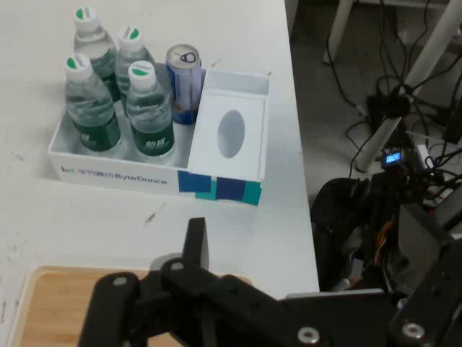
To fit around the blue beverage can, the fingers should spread 4.7 cm.
